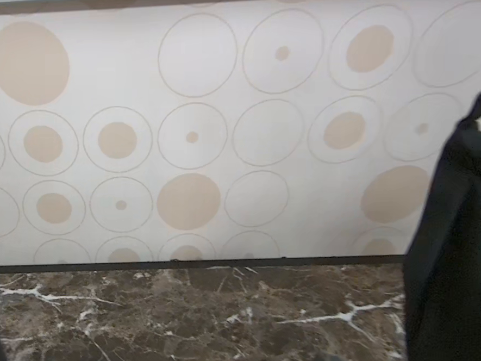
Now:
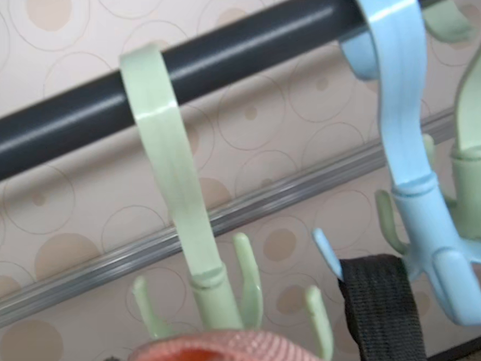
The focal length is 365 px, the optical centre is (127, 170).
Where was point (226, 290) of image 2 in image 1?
moved
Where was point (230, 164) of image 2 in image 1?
out of view
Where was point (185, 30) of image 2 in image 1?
out of view
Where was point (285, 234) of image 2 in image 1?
[383, 35]
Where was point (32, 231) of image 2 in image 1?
out of view
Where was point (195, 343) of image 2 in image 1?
moved
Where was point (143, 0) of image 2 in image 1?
out of view
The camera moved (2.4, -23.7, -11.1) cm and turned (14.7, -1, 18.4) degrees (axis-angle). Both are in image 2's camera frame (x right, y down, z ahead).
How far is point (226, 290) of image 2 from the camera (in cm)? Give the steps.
In image 1: it moved, so can't triangulate
Depth by eye ≈ 14.7 cm
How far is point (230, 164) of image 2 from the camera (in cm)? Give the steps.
In image 1: out of view, so can't triangulate
Depth by eye ≈ 55.8 cm
